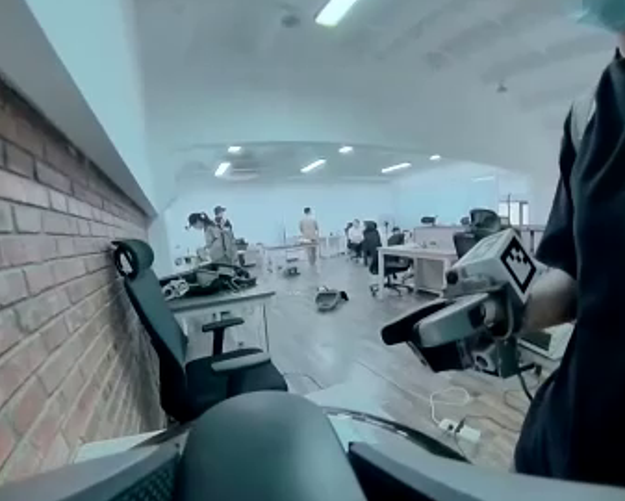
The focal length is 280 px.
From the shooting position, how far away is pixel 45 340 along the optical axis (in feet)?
1.15

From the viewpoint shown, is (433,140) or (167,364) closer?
(167,364)

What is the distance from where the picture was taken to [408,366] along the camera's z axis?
222.3 centimetres

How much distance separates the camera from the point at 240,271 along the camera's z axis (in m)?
1.98

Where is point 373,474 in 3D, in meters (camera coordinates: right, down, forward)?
(0.025, 0.076, 0.078)

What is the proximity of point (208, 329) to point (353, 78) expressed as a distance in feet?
11.04

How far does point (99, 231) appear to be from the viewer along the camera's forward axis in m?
0.86

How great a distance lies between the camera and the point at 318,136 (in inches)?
127.84

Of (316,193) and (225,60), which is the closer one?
(225,60)

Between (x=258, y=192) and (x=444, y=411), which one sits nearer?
(x=444, y=411)

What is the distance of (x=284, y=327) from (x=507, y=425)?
7.639 ft

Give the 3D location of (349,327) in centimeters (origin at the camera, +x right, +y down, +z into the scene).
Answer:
(43.0, 84.9, 306.7)

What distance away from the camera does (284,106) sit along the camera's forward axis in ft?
9.92

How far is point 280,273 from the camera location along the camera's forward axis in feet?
18.24

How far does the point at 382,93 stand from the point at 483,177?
3109 millimetres

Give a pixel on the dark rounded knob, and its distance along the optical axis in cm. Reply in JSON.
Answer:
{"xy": [264, 483], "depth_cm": 7.1}

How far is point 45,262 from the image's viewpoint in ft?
1.38

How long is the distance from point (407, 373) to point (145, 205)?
242.4 cm
